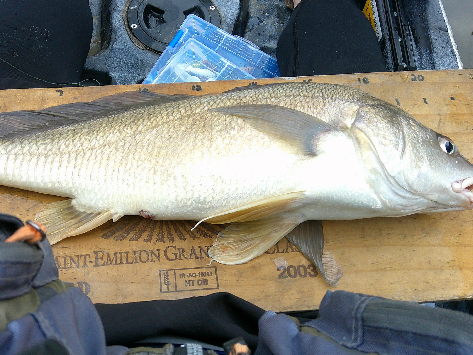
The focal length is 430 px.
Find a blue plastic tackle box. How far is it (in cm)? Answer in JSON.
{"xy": [209, 56], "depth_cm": 48.5}
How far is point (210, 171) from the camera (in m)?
0.309
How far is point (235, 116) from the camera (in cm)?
31.6
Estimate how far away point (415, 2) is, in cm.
51.2
